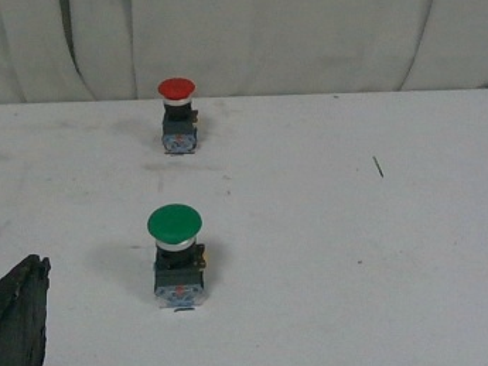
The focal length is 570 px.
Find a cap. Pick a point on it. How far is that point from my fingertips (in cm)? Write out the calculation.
Where the fingertips would meet: pixel (254, 257), depth ≈ 10.0 cm
Cap: pixel (176, 223), depth ≈ 38.8 cm
Ahead = object depth - fingertip depth = 38.8 - 10.0 = 28.8 cm
Right of the fingertips ≈ -3.1 cm
Down from the fingertips ≈ 4.1 cm
Straight-line distance = sqrt(ahead^2 + right^2 + down^2) = sqrt(28.8^2 + (-3.1)^2 + 4.1^2) = 29.3 cm
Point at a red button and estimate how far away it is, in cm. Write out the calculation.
Pixel: (176, 88)
Opposite edges: (159, 89), (194, 89)
Size in the image = 194 - 159 = 35 px
Real size ≈ 3.6 cm
Distance = focal length * real size / size in the image = 570 * 3.6 / 35 = 58.6 cm
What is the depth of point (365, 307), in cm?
42.0
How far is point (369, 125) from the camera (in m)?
0.642
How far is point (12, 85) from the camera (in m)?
0.693
